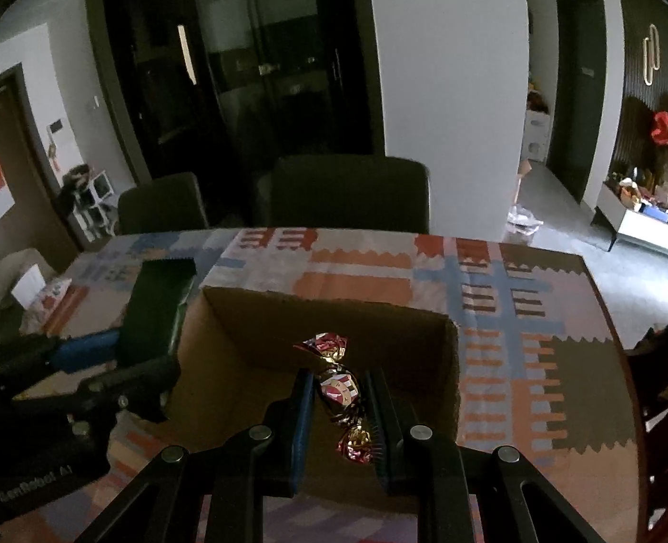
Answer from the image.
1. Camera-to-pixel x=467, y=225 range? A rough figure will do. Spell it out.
one thousand three hundred twenty-nine millimetres
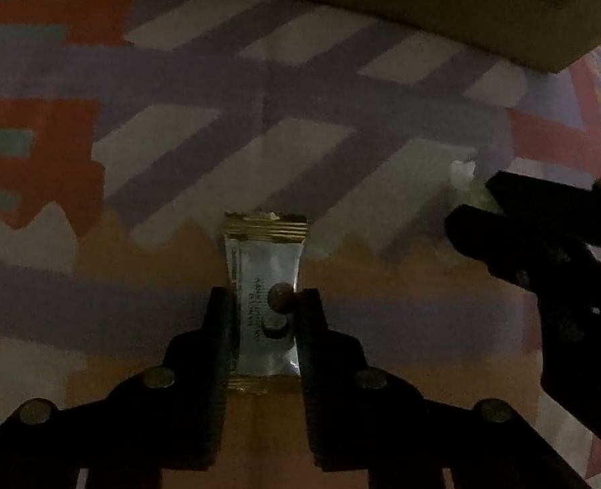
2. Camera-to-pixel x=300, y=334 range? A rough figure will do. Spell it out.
one hundred five millimetres
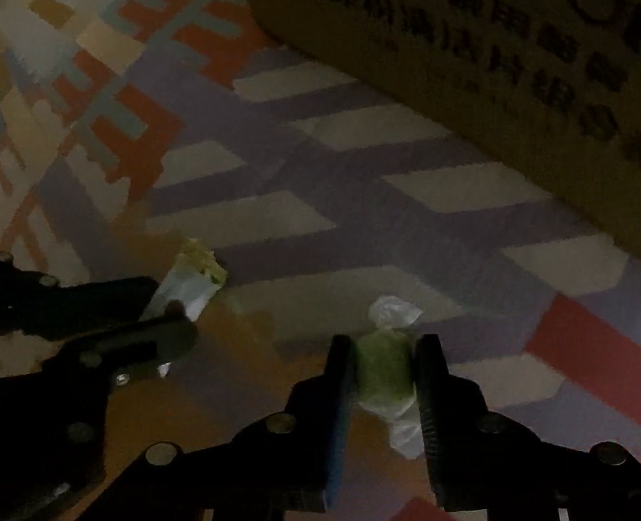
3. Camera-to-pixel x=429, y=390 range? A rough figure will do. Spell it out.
ninety millimetres
